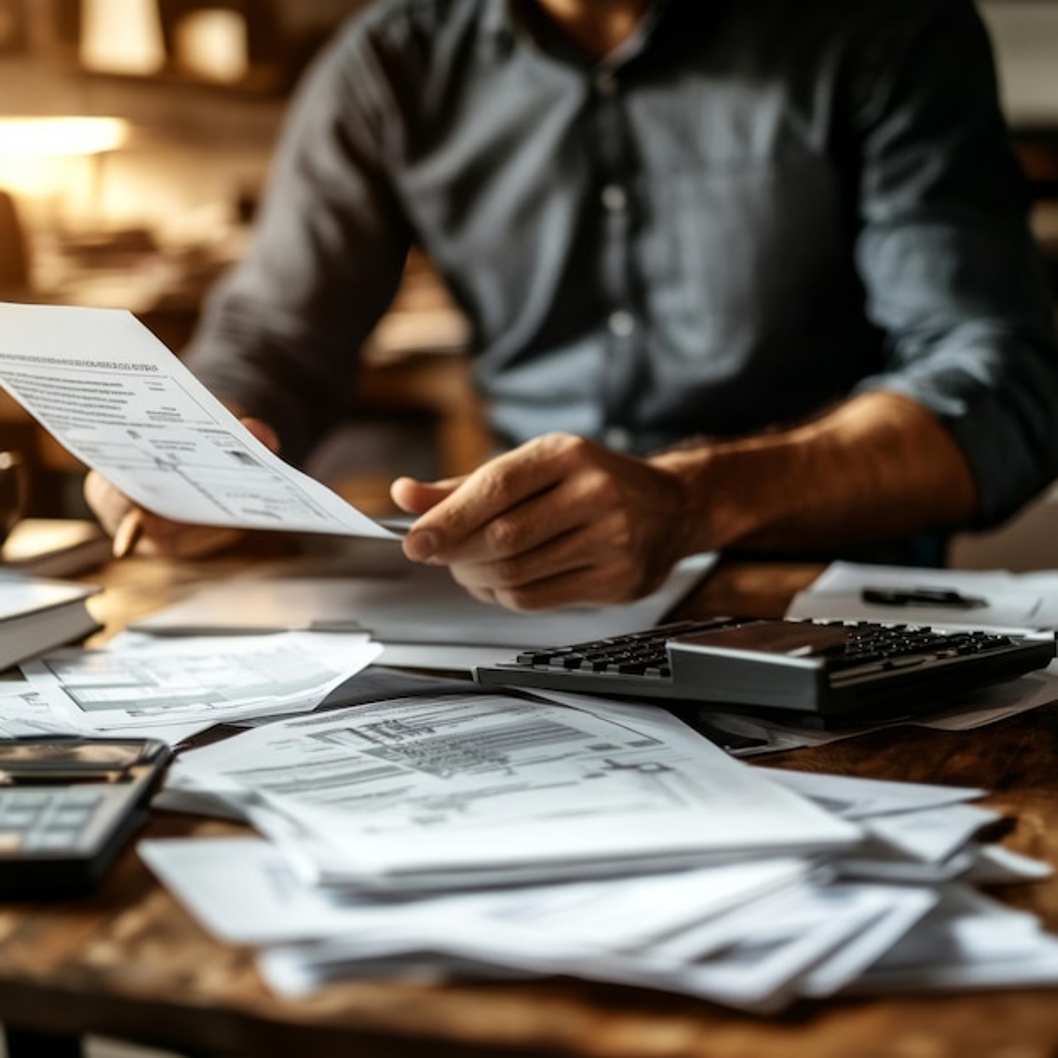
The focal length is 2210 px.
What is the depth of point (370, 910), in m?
0.800
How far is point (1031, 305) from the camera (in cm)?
145.3
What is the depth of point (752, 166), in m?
1.612
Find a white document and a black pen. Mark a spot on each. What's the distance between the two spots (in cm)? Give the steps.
White document: at (507, 790), depth ≈ 87.9 cm
Black pen: at (923, 599), depth ≈ 117.4 cm
Difference across the image ≈ 22.8 cm
Depth difference = 117.4 - 87.9 = 29.5 cm
Straight-line distance = √(difference across the image² + depth difference²) = √(22.8² + 29.5²) = 37.3 cm
